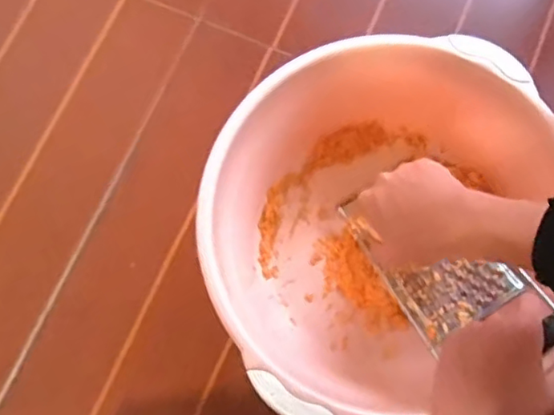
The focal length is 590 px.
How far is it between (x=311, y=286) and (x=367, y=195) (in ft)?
0.559

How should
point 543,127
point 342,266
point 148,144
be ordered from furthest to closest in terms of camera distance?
point 148,144 → point 342,266 → point 543,127

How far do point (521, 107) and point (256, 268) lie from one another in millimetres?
317

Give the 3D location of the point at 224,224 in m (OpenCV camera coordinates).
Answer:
(-0.049, 0.016, 0.565)

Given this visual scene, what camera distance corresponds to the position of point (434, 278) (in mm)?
565

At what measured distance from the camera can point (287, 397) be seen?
494mm

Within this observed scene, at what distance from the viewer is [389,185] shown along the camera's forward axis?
1.664 ft

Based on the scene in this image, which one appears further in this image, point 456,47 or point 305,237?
point 305,237

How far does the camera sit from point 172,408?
65.0 centimetres

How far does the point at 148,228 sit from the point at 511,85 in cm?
43.3

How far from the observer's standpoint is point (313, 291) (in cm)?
65.1

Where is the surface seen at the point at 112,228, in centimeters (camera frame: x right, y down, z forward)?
(-18.6, 2.5, 70.0)

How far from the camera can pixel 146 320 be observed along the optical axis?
0.669 metres

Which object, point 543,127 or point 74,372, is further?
point 74,372

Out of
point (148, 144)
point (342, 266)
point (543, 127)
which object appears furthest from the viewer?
point (148, 144)

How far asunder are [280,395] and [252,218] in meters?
0.220

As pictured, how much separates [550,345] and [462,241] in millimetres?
131

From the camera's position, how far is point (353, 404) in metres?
0.485

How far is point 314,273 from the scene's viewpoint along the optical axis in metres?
0.656

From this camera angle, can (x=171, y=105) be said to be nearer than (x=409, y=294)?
No

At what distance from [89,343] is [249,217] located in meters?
0.232

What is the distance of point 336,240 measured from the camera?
65.8 cm

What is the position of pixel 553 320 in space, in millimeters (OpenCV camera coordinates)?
(233, 95, 478)
